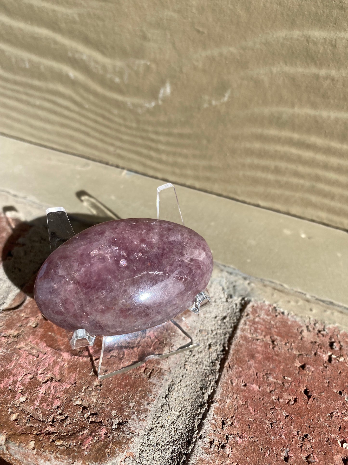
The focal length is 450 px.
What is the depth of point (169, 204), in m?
0.220
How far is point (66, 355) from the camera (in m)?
0.167
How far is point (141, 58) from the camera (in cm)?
20.8
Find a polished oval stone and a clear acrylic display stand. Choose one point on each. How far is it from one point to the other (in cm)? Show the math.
Polished oval stone: pixel (123, 276), depth: about 14.9 cm
Clear acrylic display stand: pixel (140, 340), depth: about 17.2 cm
Offset across the image: about 2.7 cm
Depth offset = 17.2 - 14.9 = 2.3 cm
Distance = sqrt(offset across the image^2 + depth offset^2) = sqrt(2.7^2 + 2.3^2) = 3.5 cm
